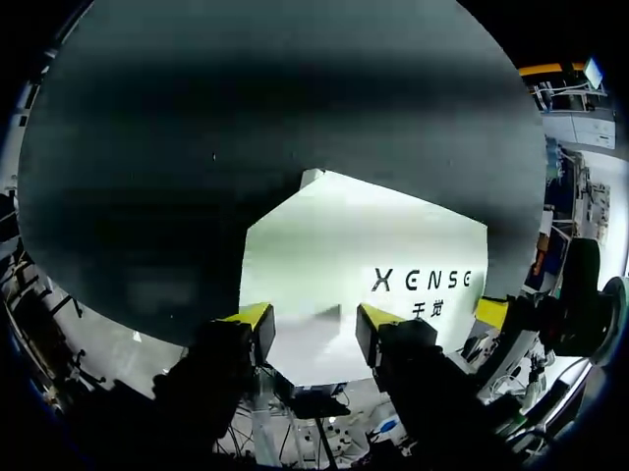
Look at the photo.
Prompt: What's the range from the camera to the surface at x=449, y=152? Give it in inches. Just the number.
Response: 7.3

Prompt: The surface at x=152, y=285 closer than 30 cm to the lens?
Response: Yes.

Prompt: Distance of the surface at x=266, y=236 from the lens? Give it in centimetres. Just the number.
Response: 10.4

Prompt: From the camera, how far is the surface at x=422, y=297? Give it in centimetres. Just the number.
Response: 14.2

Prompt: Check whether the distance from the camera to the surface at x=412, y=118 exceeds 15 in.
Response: No.

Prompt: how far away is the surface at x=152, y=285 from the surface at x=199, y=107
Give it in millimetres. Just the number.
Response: 156

